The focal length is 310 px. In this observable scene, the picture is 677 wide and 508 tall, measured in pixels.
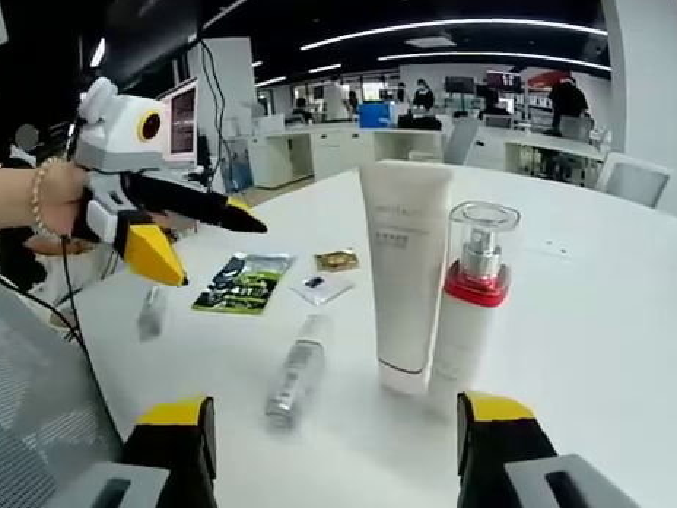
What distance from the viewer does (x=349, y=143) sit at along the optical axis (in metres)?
2.831

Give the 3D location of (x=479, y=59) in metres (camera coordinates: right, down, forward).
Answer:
(2.732, -3.812, 4.677)

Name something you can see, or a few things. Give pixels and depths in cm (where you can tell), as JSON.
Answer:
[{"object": "tube", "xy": [404, 272], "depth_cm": 19.6}, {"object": "white table", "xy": [631, 351]}]

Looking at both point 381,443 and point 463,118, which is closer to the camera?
point 381,443

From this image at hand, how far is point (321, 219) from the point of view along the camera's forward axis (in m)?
0.651

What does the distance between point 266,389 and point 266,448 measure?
2.62 inches

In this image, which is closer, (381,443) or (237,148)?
(381,443)

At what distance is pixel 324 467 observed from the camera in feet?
0.620

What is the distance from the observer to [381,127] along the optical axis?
8.991 ft

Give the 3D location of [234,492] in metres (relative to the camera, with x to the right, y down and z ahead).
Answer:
(-0.077, 0.176, 0.169)

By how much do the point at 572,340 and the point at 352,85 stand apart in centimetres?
602.1

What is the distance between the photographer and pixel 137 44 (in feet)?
1.834

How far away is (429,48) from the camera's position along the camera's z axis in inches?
190.43

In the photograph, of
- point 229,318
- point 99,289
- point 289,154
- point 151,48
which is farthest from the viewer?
point 289,154

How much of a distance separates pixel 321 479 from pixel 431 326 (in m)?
0.139

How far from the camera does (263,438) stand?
8.48 inches

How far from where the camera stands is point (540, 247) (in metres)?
0.451

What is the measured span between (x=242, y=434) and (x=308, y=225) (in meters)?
0.463
